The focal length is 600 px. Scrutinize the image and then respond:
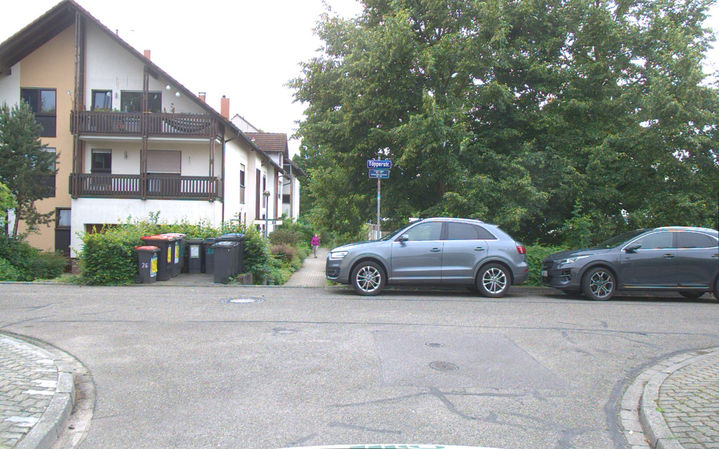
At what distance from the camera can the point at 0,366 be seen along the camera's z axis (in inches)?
231

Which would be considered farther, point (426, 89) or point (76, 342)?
point (426, 89)

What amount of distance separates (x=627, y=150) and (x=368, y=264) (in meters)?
8.96

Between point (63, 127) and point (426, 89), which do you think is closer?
point (426, 89)

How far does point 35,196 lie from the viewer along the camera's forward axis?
24593 mm

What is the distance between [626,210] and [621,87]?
13.1 feet

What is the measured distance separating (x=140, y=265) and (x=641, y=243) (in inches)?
454

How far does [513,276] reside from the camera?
12.5 meters

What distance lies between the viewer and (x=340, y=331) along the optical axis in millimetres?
8210

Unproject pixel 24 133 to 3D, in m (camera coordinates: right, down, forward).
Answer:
(-13.17, -3.23, 23.35)

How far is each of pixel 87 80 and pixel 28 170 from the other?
8071 millimetres

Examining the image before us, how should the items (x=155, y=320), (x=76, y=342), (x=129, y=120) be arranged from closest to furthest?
(x=76, y=342), (x=155, y=320), (x=129, y=120)

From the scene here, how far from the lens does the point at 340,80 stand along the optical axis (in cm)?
1534

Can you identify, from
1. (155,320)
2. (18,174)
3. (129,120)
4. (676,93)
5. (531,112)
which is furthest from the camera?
(129,120)

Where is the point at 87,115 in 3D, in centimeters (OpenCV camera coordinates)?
(-1290, -464, 2806)

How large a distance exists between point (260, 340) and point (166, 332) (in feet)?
4.84

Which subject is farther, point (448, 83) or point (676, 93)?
point (448, 83)

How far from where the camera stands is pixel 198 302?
35.8 ft

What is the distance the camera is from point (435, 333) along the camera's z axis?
8264 millimetres

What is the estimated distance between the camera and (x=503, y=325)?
353 inches

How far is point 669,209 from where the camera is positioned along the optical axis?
16.5m

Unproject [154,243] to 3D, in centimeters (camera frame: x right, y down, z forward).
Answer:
(-522, 52, 1494)

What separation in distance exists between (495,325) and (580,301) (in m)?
3.62
